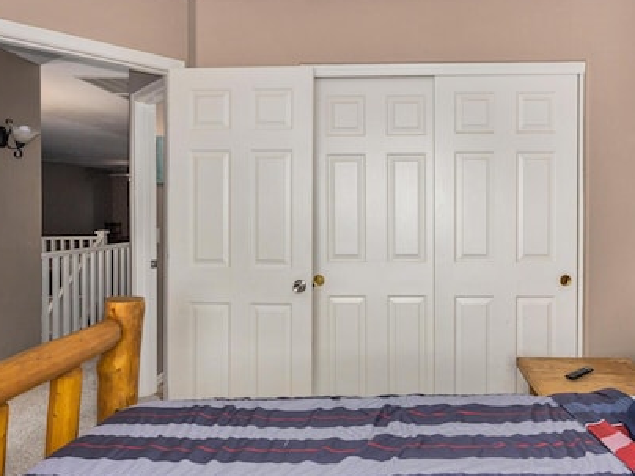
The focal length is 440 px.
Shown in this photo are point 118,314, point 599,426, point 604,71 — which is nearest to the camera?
point 599,426

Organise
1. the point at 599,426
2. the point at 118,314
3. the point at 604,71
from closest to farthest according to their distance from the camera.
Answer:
the point at 599,426 < the point at 118,314 < the point at 604,71

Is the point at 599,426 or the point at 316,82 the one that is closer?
the point at 599,426

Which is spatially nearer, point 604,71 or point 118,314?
point 118,314

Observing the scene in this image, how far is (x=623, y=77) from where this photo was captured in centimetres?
212

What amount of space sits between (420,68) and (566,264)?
135 cm

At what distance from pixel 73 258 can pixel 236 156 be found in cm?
284

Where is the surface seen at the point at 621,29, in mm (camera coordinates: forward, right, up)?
(2104, 1655, 1138)

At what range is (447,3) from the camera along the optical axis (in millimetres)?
2256

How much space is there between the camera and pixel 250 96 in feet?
7.76

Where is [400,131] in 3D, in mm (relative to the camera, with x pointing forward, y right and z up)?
(2382, 473, 603)

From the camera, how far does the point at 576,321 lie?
2.25 m

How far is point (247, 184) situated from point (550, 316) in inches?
70.8

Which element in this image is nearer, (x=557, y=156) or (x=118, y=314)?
(x=118, y=314)

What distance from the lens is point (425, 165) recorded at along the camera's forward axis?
2.36 meters

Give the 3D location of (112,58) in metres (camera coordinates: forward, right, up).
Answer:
(2.38, -1.03, 0.93)

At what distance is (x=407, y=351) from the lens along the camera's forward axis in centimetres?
242

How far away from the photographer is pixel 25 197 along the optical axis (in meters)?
3.65

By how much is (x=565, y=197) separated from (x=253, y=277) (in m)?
1.73

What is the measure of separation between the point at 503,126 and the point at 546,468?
1.78m

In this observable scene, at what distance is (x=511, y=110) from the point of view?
223 cm

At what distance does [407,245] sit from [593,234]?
102cm

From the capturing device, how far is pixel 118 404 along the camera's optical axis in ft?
5.08
